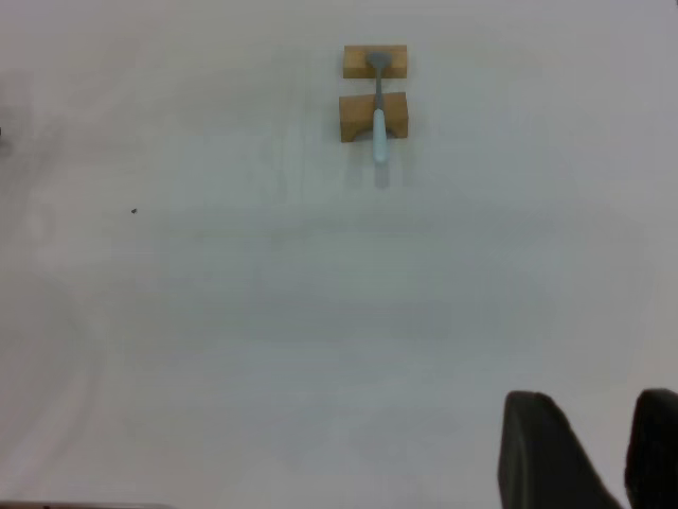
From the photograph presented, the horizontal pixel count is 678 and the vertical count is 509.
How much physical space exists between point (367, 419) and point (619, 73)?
0.418 m

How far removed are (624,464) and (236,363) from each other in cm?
28.4

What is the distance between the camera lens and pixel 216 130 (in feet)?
1.983

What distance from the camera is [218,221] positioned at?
1.821 feet

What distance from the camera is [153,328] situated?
0.507 m

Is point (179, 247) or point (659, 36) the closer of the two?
point (179, 247)

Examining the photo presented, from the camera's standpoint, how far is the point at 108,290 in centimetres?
52.5

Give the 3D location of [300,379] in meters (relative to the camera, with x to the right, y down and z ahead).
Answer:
(-0.025, 0.089, 0.483)

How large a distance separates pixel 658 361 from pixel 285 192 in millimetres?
325

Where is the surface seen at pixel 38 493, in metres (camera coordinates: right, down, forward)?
(-0.204, 0.161, 0.449)

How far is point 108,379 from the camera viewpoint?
1.602 feet

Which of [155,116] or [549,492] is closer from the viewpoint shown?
[549,492]

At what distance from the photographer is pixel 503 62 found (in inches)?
25.06

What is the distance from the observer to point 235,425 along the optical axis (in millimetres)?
468

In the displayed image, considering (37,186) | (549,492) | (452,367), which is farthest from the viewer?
(37,186)

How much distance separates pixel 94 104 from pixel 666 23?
0.575 m

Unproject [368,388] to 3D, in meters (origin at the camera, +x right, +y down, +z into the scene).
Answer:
(0.026, 0.095, 0.478)

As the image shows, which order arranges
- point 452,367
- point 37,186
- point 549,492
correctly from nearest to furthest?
point 549,492
point 452,367
point 37,186

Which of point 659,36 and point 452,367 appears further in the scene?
point 659,36

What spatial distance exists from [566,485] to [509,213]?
19.00 inches

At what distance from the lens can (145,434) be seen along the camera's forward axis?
1.532ft

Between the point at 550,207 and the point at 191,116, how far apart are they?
0.338 metres

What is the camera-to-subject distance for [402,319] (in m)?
0.505
